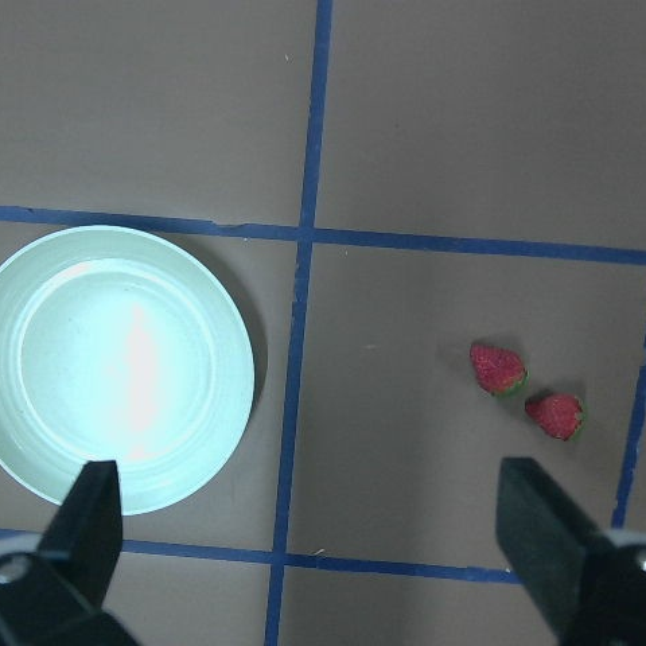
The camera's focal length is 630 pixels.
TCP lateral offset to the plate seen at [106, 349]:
Left 125mm
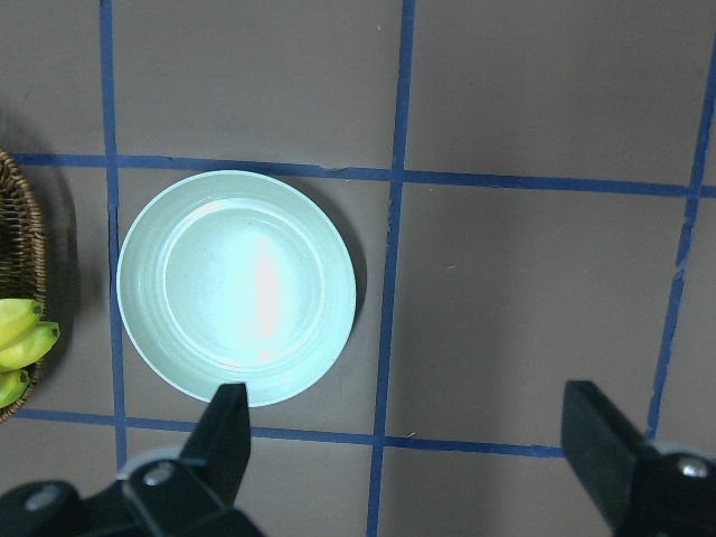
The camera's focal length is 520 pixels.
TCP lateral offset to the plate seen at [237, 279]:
Left 127mm
